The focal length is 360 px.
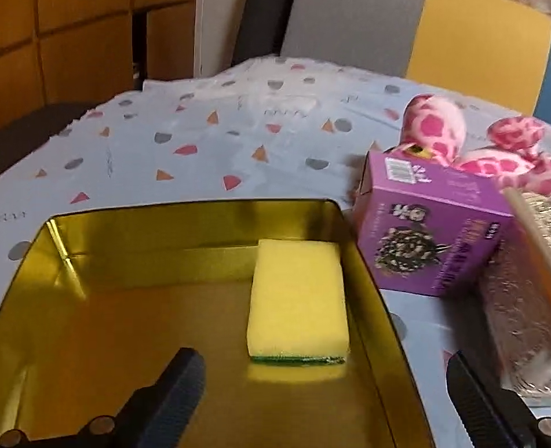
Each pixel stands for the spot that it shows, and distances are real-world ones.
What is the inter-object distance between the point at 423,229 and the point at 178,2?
52.60 inches

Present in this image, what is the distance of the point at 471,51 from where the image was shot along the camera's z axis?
0.775m

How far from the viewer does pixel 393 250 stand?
26.9cm

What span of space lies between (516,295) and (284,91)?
0.547 metres

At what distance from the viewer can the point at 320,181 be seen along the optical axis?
0.429 metres

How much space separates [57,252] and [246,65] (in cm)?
72.3

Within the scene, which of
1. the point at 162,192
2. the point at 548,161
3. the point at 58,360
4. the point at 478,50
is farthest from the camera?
the point at 478,50

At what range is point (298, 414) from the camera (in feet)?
0.694

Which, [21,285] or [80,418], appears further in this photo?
[21,285]

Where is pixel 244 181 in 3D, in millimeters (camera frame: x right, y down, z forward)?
(-38, -50, 421)

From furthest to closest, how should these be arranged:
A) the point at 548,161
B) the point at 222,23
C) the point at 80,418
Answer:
the point at 222,23 > the point at 548,161 > the point at 80,418

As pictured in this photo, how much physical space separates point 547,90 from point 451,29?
32.0 centimetres

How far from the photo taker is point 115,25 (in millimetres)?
919

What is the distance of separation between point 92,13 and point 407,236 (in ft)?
3.492

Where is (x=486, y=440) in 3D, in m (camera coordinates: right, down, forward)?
(0.053, 0.055, 0.066)

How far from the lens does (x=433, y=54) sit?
2.690 feet

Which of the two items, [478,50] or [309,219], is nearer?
[309,219]

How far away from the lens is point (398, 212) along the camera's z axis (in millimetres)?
248

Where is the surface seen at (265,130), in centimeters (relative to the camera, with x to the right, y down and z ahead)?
(-1.8, -14.3, 53.0)

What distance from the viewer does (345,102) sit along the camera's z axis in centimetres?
63.3

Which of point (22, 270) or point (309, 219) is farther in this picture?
point (309, 219)

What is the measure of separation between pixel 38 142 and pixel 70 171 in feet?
0.591

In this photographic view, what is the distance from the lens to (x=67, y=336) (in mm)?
253
